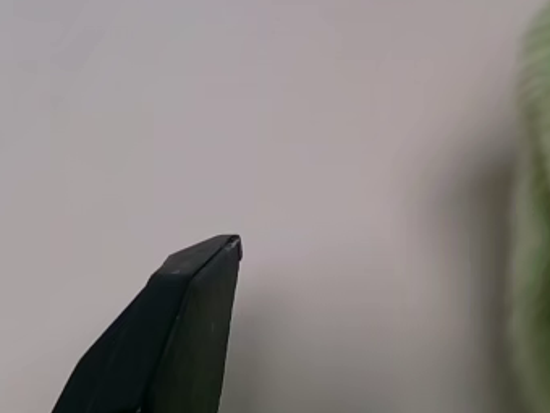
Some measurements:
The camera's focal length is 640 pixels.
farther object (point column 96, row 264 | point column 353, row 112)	Point column 353, row 112.
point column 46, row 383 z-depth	16.5 centimeters.
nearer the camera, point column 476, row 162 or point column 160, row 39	Point column 476, row 162.
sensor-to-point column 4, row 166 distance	21.1 centimeters.
